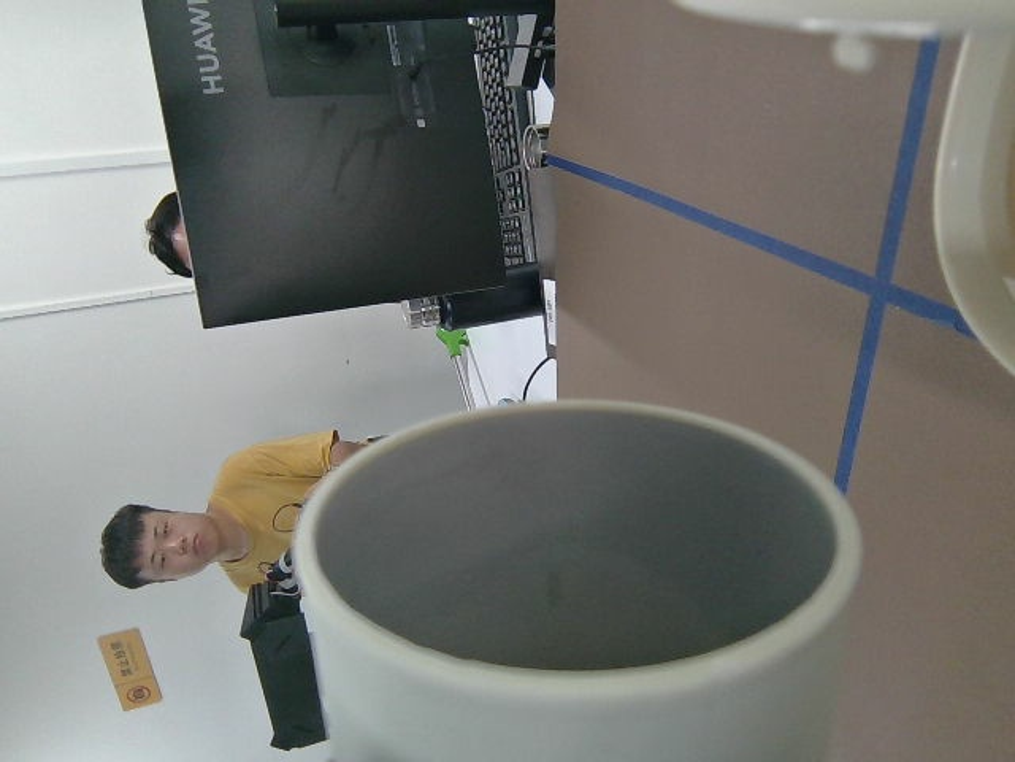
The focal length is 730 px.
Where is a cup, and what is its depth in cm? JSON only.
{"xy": [590, 580], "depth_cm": 15.1}
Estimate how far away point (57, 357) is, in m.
2.409
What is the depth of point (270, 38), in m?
0.709
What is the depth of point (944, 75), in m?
0.318
